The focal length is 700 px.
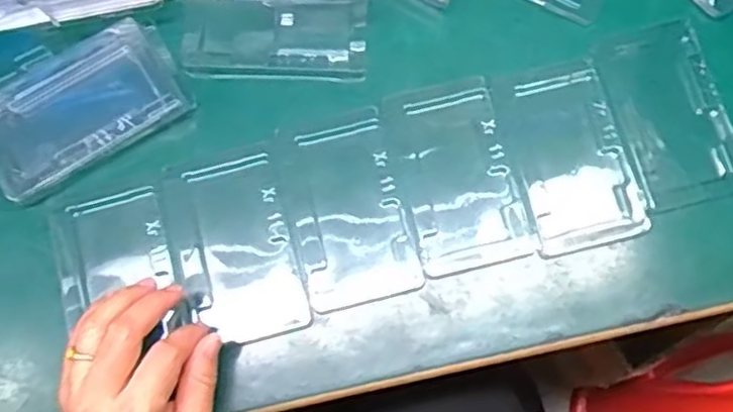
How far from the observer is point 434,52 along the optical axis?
499 mm

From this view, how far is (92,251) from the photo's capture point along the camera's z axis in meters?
0.469

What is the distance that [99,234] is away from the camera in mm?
471

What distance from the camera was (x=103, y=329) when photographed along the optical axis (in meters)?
0.391

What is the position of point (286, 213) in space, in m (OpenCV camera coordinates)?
(-0.053, 0.005, 0.464)

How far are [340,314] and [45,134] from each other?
9.24 inches

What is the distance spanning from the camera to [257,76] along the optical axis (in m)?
0.496

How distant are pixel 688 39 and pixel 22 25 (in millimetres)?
477

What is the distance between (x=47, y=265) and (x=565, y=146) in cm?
35.5

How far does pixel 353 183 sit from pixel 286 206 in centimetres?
4.8

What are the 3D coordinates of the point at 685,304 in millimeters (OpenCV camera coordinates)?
(204, 63, 451)

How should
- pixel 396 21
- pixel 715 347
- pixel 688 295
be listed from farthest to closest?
pixel 715 347 > pixel 396 21 > pixel 688 295

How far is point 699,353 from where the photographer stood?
1042 millimetres

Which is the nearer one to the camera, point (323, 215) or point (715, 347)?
point (323, 215)

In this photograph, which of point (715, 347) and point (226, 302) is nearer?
point (226, 302)

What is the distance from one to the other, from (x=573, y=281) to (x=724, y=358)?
0.734 m

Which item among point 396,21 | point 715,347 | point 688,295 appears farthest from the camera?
point 715,347

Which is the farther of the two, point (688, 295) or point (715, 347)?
point (715, 347)

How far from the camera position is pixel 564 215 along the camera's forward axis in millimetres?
466

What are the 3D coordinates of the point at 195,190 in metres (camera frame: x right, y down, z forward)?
(-0.114, -0.010, 0.470)

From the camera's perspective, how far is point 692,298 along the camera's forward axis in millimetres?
452

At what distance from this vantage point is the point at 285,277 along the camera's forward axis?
460 mm

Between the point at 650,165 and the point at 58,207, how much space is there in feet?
1.302
